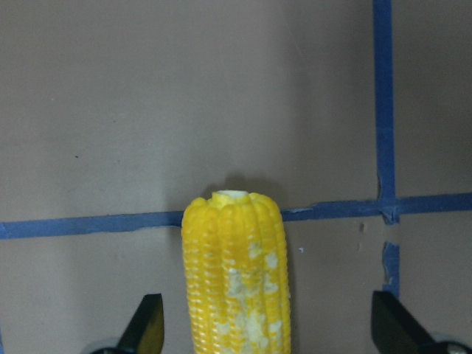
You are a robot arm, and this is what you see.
- Are my fingertips within 0.72 inches of the corn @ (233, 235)? Yes or no?
- No
